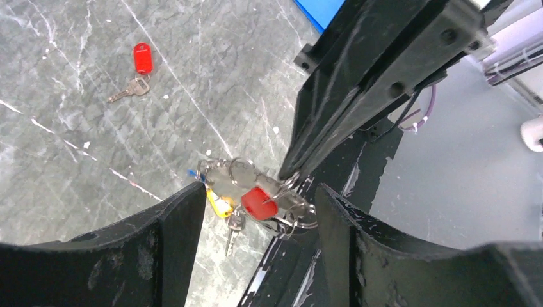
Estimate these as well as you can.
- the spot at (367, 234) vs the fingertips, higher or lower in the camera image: Lower.
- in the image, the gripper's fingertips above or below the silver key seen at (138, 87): Below.
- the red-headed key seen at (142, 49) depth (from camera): 372 mm.
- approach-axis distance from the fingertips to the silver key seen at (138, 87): 213 mm.
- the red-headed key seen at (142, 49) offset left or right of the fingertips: Left 171 mm.
